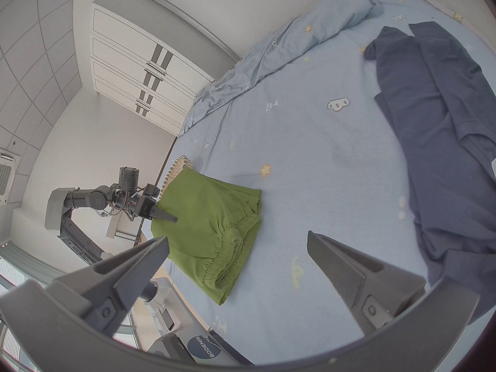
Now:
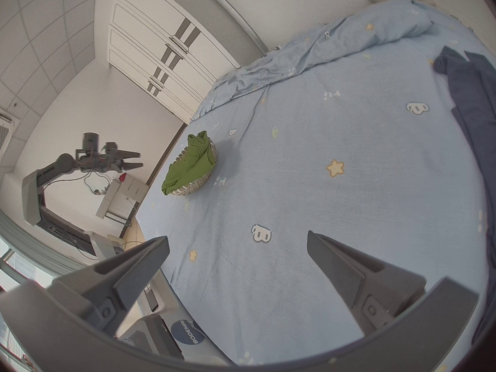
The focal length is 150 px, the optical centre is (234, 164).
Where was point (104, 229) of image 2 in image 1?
[116, 248]
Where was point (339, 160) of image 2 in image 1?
[269, 163]
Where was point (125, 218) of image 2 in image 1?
[134, 235]
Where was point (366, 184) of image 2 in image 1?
[284, 180]
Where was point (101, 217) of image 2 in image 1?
[112, 237]
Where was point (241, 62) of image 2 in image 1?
[214, 76]
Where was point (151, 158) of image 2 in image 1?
[150, 175]
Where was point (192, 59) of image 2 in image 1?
[171, 79]
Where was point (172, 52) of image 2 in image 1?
[152, 75]
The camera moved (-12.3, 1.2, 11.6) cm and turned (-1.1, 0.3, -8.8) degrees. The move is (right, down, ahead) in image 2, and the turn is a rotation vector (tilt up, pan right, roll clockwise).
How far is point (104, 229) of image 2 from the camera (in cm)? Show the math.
Same point in image 1: (116, 248)
Lens distortion: too large to triangulate
Depth by eye ≈ 241.9 cm
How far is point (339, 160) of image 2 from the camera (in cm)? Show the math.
Same point in image 1: (269, 163)
Lens distortion: too large to triangulate
Depth by eye ≈ 25.9 cm
